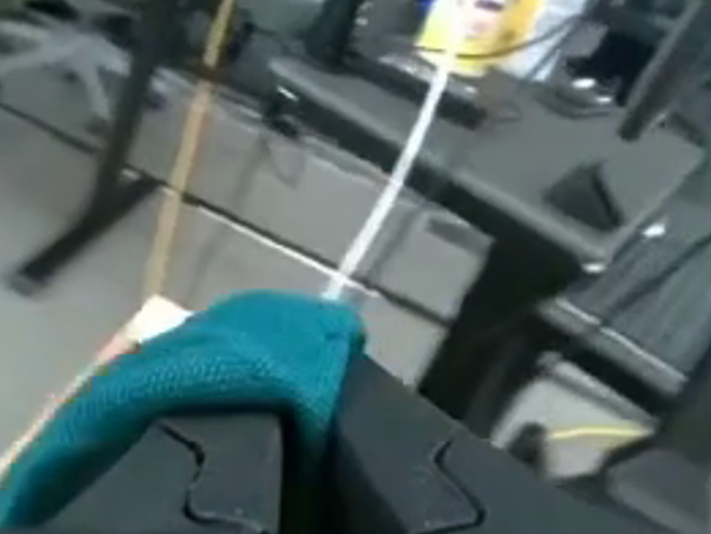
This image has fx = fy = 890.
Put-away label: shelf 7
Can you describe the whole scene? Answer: In the foreground, a black gripper has a teal textured cloth between its jaws. Behind it is a blurry, tilted view of a room with a grey floor, dark furniture and some cables. Something yellow and white sits near the top, and two thin strips, one tan and one white, run down toward the cloth.
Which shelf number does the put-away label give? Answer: Shelf 7
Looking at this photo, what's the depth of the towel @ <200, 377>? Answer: 7.9 centimeters.
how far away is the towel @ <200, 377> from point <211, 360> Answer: 0.2 centimeters.
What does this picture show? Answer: A dark gripper holds a piece of teal knitted fabric above a grey floor, with dark furniture in the background.
